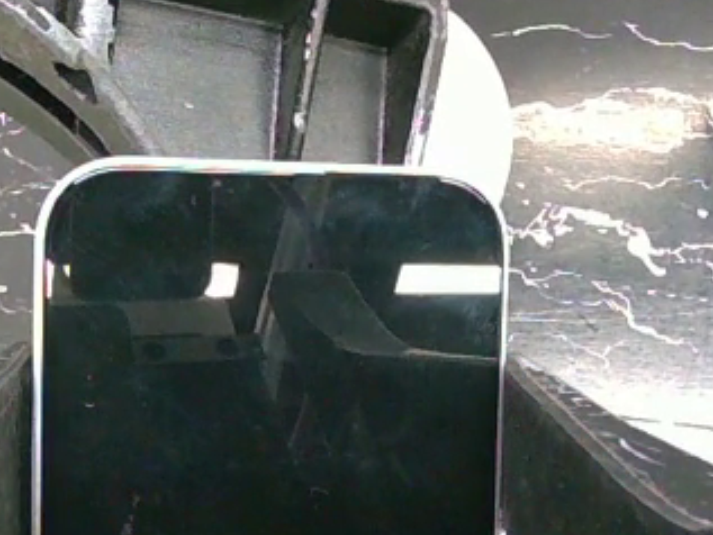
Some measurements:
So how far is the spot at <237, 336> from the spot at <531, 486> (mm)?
It comes to 47 mm.
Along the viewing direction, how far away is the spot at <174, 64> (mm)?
About 150 mm.
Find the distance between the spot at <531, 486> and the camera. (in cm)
Roughly 12.8 cm from the viewpoint.
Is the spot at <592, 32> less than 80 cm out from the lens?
yep
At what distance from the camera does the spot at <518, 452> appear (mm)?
Somewhere near 135 mm.
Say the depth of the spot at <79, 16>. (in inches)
That's 5.3 in.
